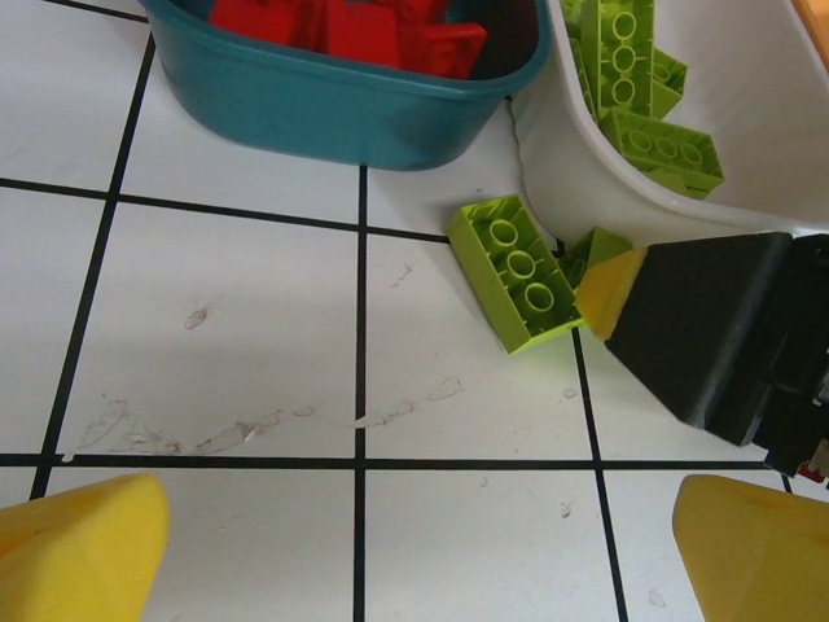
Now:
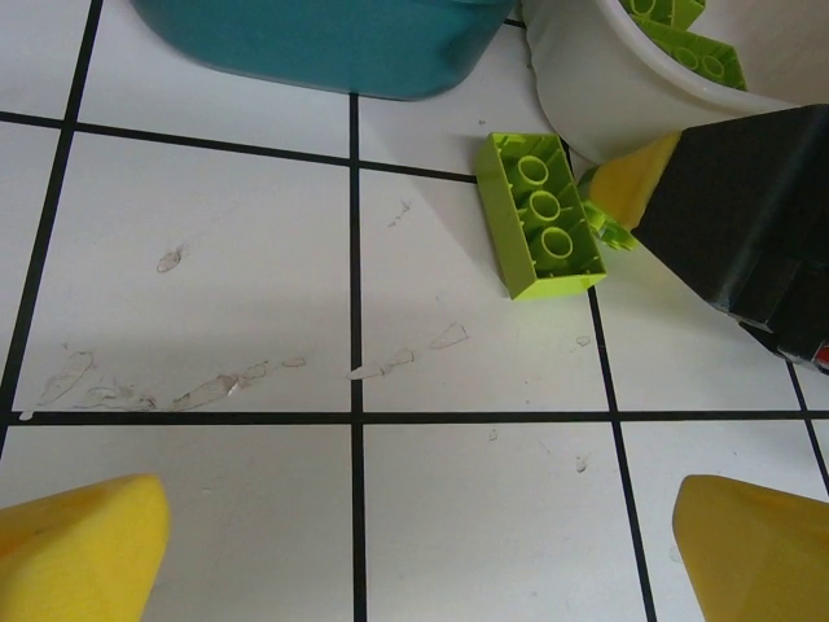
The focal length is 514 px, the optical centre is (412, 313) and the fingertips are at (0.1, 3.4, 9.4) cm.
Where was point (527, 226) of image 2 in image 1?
[509, 287]
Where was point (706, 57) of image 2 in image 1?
[684, 145]
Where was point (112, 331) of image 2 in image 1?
[144, 382]
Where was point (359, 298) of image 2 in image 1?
[364, 353]
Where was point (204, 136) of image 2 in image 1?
[231, 205]
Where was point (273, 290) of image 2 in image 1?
[287, 346]
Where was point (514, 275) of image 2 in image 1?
[507, 332]
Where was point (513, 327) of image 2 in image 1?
[505, 380]
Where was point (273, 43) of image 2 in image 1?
[294, 126]
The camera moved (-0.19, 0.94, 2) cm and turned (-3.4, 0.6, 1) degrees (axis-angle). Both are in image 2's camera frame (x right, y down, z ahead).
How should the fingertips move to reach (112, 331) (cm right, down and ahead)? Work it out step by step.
Match in image 1: (144, 382)
Lens distortion: small
Without the rotation = (144, 382) rotated by (3.4, -0.6, -1) degrees = (140, 356)
Parallax in x = 140 - 112 = 28 px
Pixels from centre = 140 - 412 = -272 px
Depth = (focal length · move right - pixels from centre · move ahead) / parallax = (514 · (-0.19) - (-272) · 2) / 28 = (-97.66 - (-544)) / 28 = 446.34 / 28 = 15.9 cm
Right of the camera = (x - centre x) · depth / focal length = (112 - 412) · 15.9 / 514 = -9.3 cm
Down from the camera = (y - centre y) · depth / focal length = (331 - 313) · 15.9 / 514 = 0.6 cm
From the fingertips = (right, down, depth) - fingertips = (-9.3, 0.6, 15.9) - (0.1, 3.4, 9.4) = (-9.4, -2.8, 6.5) cm
Would closing now pinch that exact spot? no
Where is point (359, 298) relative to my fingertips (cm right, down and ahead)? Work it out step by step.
Match in image 1: (364, 353)
Lens distortion: small
Without the rotation = (364, 353) rotated by (3.4, -0.6, -1) degrees = (359, 323)
Parallax in y = 323 - 298 = 25 px
Pixels from centre = 323 - 313 = 10 px
Depth = (focal length · move down - pixels from centre · move ahead) / parallax = (514 · 0.94 - 10 · 2) / 25 = (483.16 - 20) / 25 = 463.16 / 25 = 18.5 cm
Right of the camera = (x - centre x) · depth / focal length = (359 - 412) · 18.5 / 514 = -1.9 cm
Down from the camera = (y - centre y) · depth / focal length = (298 - 313) · 18.5 / 514 = -0.5 cm
From the fingertips = (right, down, depth) - fingertips = (-1.9, -0.5, 18.5) - (0.1, 3.4, 9.4) = (-2.0, -3.9, 9.1) cm
Would closing now pinch that exact spot? no
